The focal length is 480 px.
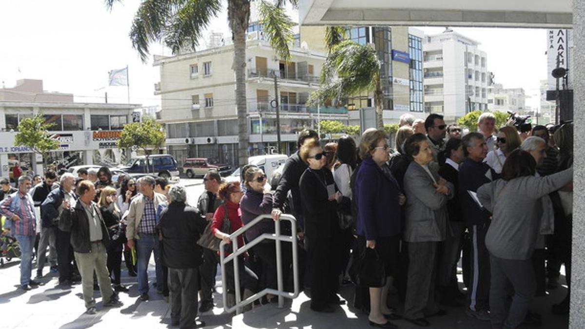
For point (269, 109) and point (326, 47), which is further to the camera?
point (269, 109)

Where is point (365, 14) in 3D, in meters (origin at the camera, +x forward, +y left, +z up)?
(6.39, -0.98, 1.99)

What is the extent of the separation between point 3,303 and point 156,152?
42.7m

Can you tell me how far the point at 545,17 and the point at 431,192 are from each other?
454cm

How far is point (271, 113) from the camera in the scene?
147 feet

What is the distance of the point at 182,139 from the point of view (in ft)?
162

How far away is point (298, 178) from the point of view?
17.0 ft

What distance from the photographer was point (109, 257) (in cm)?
802

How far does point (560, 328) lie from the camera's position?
4.14m

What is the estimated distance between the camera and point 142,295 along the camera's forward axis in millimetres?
7547

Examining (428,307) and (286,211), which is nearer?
(428,307)

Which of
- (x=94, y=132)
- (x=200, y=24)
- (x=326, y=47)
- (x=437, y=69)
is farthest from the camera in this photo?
(x=437, y=69)

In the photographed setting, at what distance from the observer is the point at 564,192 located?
4242 mm

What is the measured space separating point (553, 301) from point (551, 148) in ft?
5.00

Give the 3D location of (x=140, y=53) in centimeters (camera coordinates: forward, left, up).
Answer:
(1326, 421, 306)

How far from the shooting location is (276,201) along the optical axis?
5164 millimetres

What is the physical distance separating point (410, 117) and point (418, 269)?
271 centimetres

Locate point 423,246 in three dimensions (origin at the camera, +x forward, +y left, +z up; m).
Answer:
(4.27, -1.17, -0.73)

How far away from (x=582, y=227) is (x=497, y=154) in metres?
2.55

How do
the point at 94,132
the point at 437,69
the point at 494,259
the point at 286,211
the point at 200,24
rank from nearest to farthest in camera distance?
the point at 494,259 → the point at 286,211 → the point at 200,24 → the point at 94,132 → the point at 437,69

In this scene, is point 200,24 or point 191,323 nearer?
point 191,323

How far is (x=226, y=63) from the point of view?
45.7 metres

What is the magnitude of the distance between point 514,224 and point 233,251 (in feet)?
10.2
